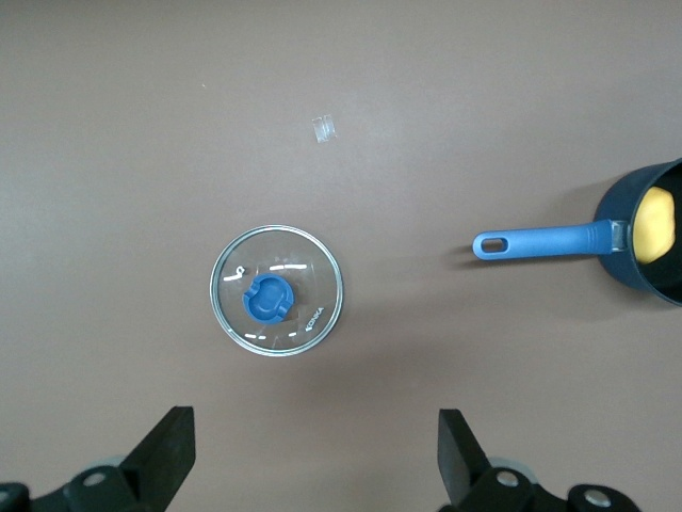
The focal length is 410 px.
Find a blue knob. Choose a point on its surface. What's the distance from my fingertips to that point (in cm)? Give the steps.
Where the fingertips would meet: pixel (318, 416), depth ≈ 16.4 cm
Blue knob: pixel (269, 299), depth ≈ 49.9 cm
Forward = object depth - fingertip depth = 49.9 - 16.4 = 33.5 cm
Right of the fingertips ≈ -8.0 cm
Down from the fingertips ≈ -1.6 cm
Total distance = √(forward² + right² + down²) = √(33.5² + (-8.0)² + (-1.6)²) = 34.5 cm
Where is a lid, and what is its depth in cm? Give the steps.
Pixel: (275, 277)
Opposite edges: (210, 290), (342, 290)
Apparent size = 342 - 210 = 132 px
Actual size ≈ 17.3 cm
Depth = focal length · actual size / apparent size = 410 · 17.3 / 132 = 53.7 cm
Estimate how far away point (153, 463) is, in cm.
11.8
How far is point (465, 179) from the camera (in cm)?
51.7
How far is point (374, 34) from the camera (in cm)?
50.3
